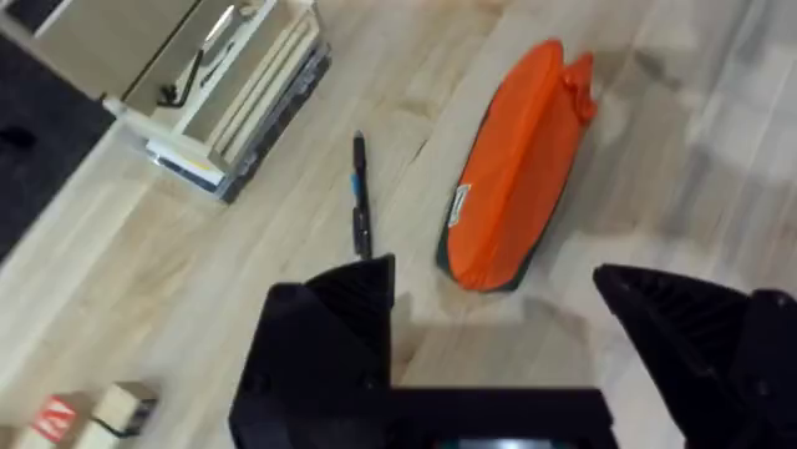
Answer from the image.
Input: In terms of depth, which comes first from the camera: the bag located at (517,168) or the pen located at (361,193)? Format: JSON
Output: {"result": "bag"}
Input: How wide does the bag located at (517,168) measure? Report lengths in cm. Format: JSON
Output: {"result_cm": 8.2}
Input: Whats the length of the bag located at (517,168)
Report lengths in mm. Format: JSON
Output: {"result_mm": 192}
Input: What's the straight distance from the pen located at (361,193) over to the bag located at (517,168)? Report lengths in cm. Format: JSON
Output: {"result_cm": 15.6}
